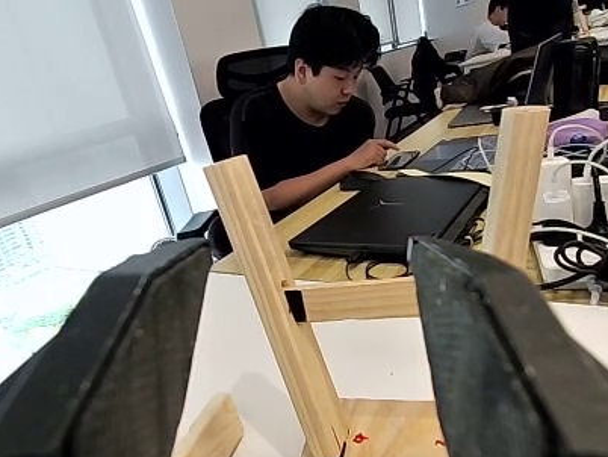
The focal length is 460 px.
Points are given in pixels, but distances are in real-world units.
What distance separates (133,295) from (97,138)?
1.772m

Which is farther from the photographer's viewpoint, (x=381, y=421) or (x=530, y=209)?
(x=381, y=421)

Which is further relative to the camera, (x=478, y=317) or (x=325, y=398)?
(x=325, y=398)

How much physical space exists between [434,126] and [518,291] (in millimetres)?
1581

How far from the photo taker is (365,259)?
0.670 metres

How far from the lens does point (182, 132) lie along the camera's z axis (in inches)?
70.76

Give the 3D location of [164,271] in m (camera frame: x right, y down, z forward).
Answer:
(-0.023, 0.007, 0.077)

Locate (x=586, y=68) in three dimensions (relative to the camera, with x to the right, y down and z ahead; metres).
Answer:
(0.628, -0.355, 1.012)

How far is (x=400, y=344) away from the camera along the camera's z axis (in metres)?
0.459

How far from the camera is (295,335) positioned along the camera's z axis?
300 millimetres

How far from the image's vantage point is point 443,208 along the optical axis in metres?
0.743

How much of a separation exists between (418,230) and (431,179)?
260mm

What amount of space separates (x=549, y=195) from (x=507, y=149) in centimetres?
38.4

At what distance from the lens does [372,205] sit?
827 millimetres

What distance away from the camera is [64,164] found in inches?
61.68

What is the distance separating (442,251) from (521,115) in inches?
7.48

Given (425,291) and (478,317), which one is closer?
(478,317)

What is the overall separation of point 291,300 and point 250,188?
78 mm

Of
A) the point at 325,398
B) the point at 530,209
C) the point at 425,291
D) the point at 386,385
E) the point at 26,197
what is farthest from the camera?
the point at 26,197

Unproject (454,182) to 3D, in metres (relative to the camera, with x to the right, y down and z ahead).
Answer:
(0.280, -0.086, 0.849)

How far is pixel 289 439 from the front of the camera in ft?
1.229

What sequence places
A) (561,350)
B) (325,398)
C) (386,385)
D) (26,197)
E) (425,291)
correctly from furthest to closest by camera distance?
1. (26,197)
2. (386,385)
3. (325,398)
4. (425,291)
5. (561,350)

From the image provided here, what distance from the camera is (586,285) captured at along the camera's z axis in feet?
1.575
